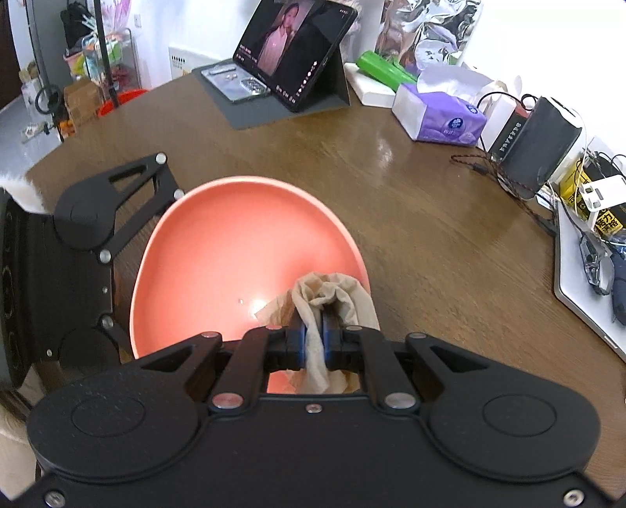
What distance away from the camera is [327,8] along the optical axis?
350mm

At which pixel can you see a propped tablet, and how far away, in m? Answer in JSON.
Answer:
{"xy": [294, 51], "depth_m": 0.414}

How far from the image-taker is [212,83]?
46.0 cm

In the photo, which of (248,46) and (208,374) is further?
(248,46)

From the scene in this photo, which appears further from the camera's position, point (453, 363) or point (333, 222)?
point (333, 222)

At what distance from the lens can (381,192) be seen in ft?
1.185

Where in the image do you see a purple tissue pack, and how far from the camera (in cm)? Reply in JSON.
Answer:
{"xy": [442, 117], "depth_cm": 40.2}

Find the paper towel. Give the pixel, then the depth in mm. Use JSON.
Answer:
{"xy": [329, 297], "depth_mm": 132}

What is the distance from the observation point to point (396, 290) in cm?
28.4

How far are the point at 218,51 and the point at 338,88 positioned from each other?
771 millimetres

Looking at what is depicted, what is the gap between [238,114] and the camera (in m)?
0.421

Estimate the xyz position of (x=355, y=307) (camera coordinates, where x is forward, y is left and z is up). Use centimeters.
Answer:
(13.1, -1.9, -2.8)

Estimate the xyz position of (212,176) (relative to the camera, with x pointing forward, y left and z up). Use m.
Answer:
(0.340, 0.126, 0.087)

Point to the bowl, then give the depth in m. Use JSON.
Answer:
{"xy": [219, 250], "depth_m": 0.189}

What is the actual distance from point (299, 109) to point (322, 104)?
0.047 m

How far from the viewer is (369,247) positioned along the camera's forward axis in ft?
1.017

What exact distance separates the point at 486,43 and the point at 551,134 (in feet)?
0.906

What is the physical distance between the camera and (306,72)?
402 mm

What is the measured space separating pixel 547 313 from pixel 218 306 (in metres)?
0.391

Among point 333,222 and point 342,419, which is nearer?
point 342,419

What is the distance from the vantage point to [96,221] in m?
0.141
